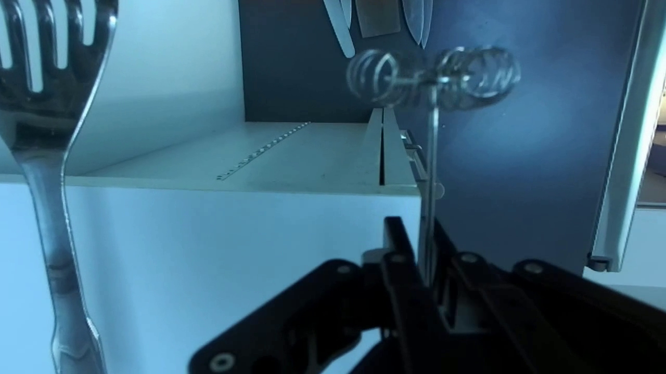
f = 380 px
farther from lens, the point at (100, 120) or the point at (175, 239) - the point at (100, 120)
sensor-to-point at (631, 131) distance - 769 mm
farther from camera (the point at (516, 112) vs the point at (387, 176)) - the point at (516, 112)
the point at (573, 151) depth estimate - 805 mm
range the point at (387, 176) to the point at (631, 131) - 768 mm
